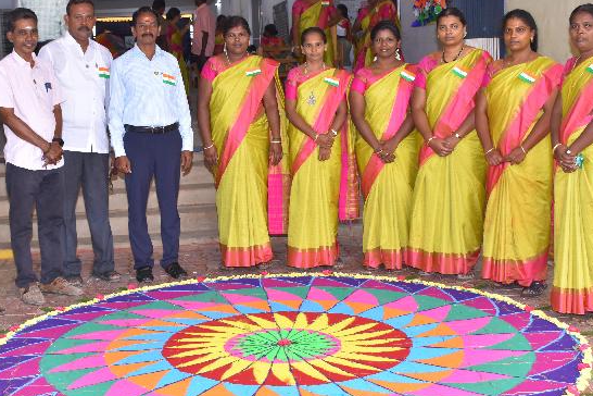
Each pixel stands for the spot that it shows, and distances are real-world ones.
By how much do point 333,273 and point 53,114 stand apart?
2.02 metres

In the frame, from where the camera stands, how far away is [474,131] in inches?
210

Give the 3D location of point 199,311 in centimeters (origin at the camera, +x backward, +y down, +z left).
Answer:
(-485, 63, 54)

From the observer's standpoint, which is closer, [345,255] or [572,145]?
[572,145]

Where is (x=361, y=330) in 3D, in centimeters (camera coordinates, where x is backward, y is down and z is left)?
(-446, 67, -33)

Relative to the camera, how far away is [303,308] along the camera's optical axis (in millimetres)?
4871

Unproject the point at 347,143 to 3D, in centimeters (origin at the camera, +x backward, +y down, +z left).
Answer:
(-586, -37, -34)

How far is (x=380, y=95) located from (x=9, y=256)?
3060 millimetres

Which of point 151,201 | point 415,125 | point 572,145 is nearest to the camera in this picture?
point 572,145

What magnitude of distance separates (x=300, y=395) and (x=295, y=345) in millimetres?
629

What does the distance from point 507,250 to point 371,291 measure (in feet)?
2.70

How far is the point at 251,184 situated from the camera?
18.7ft

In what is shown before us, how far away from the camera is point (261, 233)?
5.75m

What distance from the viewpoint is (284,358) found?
13.3ft

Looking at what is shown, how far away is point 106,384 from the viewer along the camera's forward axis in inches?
149

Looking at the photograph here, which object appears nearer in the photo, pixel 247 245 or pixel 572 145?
pixel 572 145

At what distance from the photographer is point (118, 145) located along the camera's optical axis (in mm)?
5350

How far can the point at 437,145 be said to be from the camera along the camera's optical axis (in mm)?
5345

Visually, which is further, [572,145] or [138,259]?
[138,259]

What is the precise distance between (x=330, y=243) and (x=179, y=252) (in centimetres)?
133

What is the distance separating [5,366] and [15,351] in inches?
8.4

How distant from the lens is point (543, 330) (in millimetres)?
4470

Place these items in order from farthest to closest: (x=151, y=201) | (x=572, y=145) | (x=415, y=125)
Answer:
(x=151, y=201) > (x=415, y=125) > (x=572, y=145)
